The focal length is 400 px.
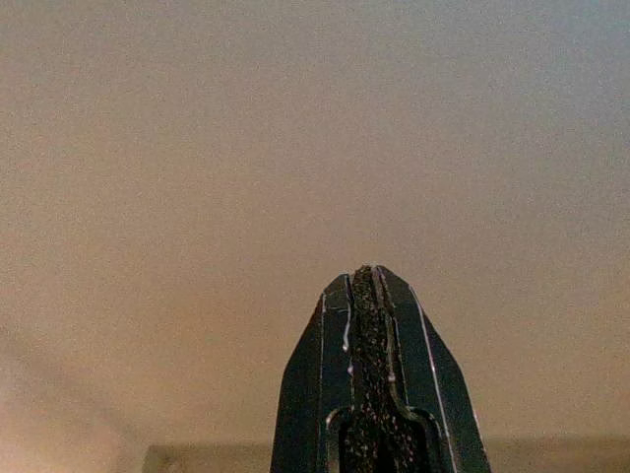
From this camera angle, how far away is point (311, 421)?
0.218ft

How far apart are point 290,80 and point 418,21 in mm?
89

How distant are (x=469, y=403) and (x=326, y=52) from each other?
0.243 meters

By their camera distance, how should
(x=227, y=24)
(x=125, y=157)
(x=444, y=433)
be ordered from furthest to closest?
(x=125, y=157) > (x=227, y=24) > (x=444, y=433)

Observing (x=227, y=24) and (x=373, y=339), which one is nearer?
(x=373, y=339)

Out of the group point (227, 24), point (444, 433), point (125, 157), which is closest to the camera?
point (444, 433)

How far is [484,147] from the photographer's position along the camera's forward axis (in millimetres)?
304

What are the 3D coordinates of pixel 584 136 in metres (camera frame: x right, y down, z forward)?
(0.193, -0.076, 0.291)

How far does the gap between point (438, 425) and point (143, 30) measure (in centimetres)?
28.6

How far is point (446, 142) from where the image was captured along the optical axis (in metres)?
0.303

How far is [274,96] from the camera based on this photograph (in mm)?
284

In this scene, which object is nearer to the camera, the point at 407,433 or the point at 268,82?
the point at 407,433

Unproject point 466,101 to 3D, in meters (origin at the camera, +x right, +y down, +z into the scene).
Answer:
(0.102, -0.096, 0.278)

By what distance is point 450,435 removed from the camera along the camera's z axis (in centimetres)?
6.1

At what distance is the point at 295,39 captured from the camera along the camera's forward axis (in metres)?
0.254

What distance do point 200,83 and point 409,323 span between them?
258 mm

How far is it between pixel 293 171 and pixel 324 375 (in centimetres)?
27.5

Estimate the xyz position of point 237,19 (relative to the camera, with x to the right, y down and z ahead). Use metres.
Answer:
(-0.050, -0.137, 0.248)

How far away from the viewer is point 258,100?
287 mm

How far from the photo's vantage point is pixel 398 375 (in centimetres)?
6.9

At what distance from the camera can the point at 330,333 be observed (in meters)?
0.079

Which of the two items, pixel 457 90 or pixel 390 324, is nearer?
pixel 390 324
